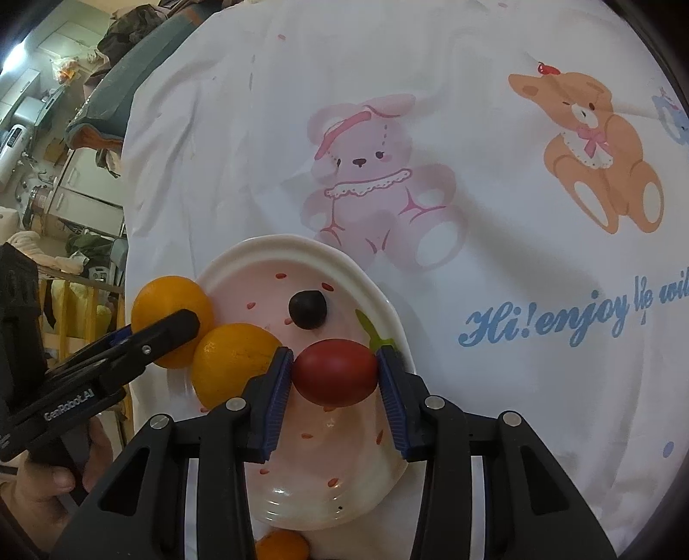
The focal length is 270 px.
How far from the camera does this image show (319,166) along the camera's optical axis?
0.18 m

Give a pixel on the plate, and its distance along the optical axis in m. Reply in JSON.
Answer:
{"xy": [379, 302], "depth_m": 0.127}

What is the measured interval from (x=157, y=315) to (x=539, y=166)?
0.25 metres

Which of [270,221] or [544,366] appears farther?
[270,221]

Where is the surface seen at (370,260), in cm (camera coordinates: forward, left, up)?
(14.8, -2.0, 1.5)

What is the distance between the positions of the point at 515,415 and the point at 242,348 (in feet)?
0.42

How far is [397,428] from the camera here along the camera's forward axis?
0.244 ft

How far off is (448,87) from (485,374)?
0.606 ft

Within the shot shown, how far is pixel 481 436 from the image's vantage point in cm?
6.3

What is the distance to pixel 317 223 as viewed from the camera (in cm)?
17.0

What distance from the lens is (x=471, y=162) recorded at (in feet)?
0.41

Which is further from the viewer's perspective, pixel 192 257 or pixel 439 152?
pixel 192 257

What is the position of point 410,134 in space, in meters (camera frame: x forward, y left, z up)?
(0.146, -0.049, 0.098)

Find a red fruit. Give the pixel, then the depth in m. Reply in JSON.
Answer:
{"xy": [336, 373], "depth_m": 0.101}

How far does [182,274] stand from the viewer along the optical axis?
0.22 metres

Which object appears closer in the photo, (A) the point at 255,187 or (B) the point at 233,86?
(A) the point at 255,187

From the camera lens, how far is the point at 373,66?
0.555 ft

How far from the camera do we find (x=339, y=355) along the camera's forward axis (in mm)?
105

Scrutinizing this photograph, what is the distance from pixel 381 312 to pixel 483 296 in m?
0.05
